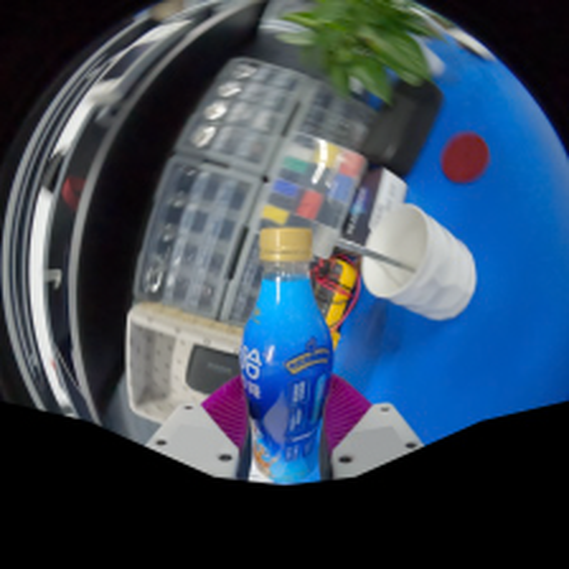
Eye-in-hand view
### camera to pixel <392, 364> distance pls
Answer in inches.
9.1 in

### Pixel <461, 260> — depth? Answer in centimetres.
13.9 cm

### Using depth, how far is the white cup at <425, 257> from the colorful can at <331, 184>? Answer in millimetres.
247 mm

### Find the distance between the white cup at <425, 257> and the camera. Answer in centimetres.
12.8 cm

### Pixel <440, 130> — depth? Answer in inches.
8.2 in

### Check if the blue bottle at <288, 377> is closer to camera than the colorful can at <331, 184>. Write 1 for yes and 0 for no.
1

